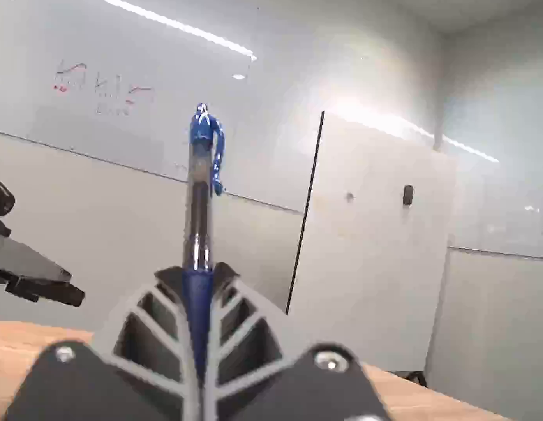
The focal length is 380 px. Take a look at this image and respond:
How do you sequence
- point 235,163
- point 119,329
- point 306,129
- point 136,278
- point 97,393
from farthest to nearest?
1. point 306,129
2. point 235,163
3. point 136,278
4. point 119,329
5. point 97,393

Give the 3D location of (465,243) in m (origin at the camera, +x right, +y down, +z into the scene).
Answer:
(1.390, 0.242, 2.828)

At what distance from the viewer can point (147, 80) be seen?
1.941 meters

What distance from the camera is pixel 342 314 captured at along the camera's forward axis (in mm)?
2339

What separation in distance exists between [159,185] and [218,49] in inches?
35.18

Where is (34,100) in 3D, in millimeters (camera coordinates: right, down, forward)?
(-1162, -542, 1641)

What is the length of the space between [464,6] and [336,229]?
2.068 m

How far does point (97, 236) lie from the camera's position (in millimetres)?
1843

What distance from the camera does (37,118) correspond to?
5.435 feet

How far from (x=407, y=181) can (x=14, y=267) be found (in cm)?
251.2

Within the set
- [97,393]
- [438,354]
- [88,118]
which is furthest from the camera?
[438,354]

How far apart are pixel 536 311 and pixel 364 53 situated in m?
2.022

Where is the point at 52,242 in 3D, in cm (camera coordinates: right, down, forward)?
(-107.5, 17.3, 172.6)

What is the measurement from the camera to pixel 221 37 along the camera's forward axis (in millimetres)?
2159

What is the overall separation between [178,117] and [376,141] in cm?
121.2

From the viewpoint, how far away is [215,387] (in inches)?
3.02

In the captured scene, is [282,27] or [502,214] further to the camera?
[502,214]

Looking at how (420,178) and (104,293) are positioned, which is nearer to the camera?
(104,293)

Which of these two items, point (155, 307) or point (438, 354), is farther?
point (438, 354)

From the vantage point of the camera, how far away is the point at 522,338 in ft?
7.618

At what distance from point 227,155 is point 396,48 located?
1691 millimetres

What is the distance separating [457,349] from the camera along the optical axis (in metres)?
2.670

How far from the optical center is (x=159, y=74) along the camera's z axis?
1973mm
